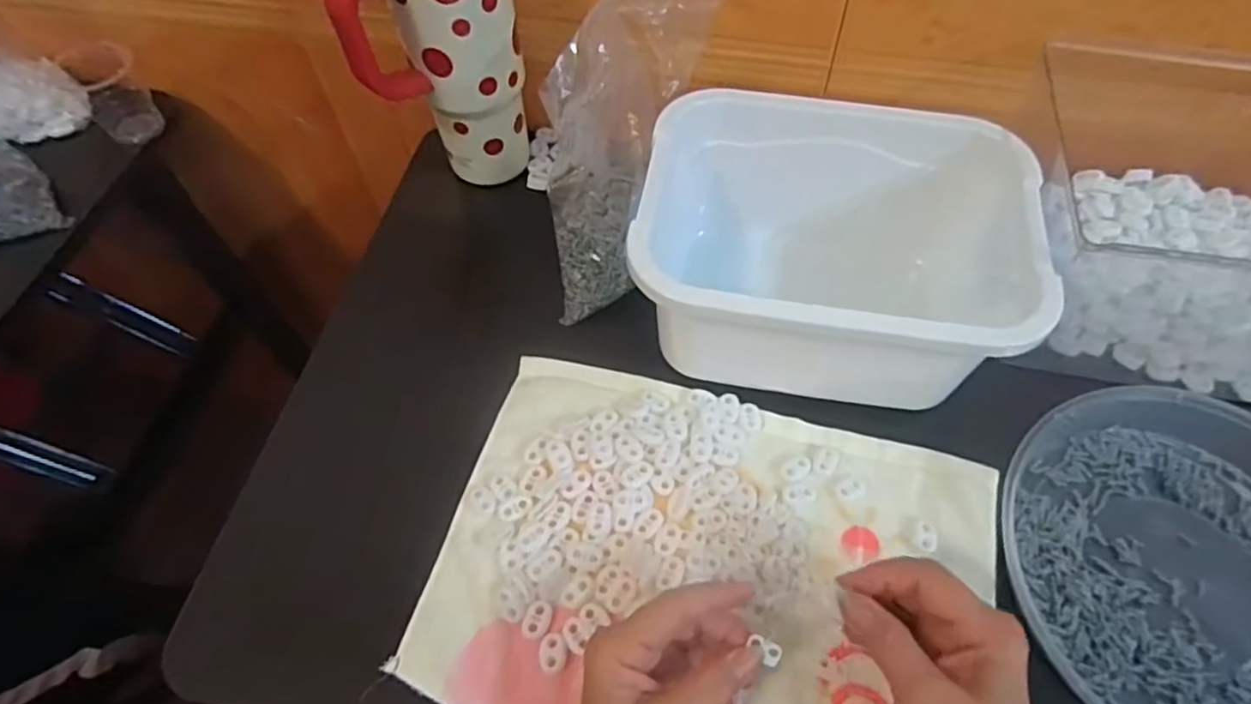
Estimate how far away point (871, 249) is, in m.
0.409
